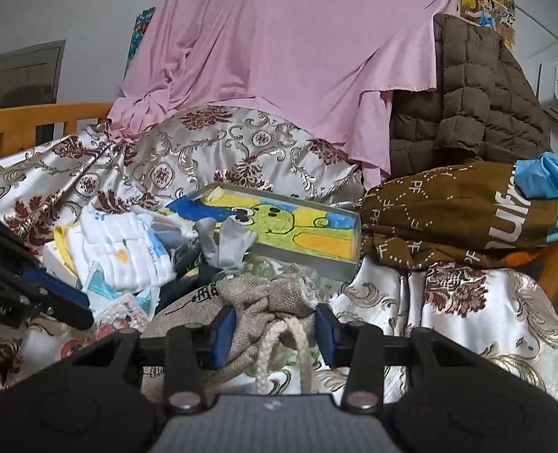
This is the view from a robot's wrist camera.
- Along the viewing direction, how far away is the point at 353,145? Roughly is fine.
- 83 cm
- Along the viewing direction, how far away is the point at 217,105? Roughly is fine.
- 87 cm
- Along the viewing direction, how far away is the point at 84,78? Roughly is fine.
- 115 cm
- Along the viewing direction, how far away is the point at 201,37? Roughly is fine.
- 102 cm
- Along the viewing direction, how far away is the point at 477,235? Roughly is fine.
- 39 cm
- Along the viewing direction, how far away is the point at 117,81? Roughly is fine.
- 115 cm
